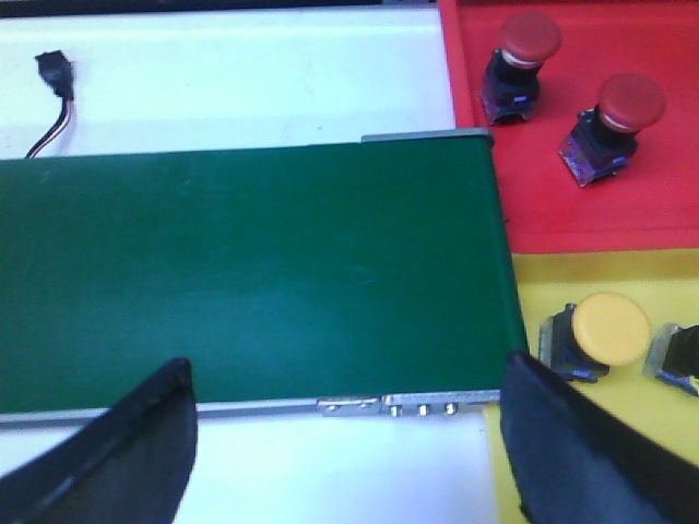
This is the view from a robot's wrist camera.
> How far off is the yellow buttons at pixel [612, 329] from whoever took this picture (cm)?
27.0 cm
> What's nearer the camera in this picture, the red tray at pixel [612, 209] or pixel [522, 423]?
Pixel [522, 423]
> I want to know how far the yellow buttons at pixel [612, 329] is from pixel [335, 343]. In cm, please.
13.8 cm
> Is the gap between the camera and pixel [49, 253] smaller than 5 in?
No
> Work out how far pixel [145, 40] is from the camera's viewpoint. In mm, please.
434 mm
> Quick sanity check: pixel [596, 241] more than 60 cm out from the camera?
No
